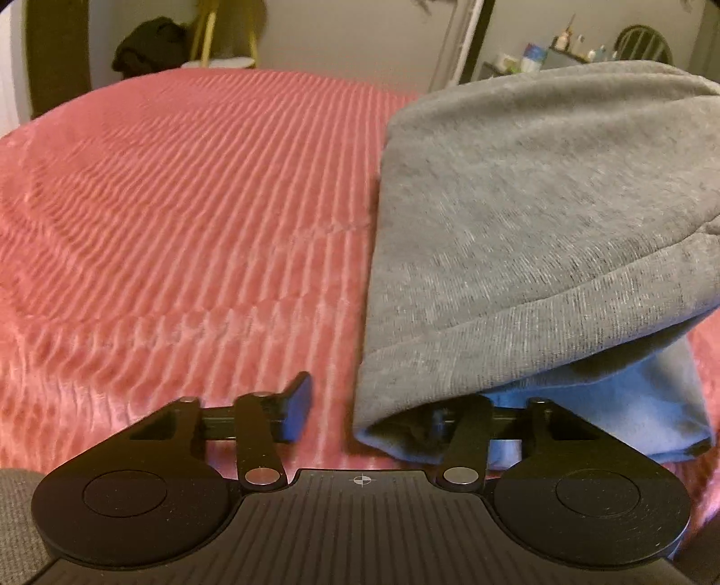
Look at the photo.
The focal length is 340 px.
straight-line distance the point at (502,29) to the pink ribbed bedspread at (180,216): 1.741 metres
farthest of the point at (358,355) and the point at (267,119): the point at (267,119)
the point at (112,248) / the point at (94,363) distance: 0.087 metres
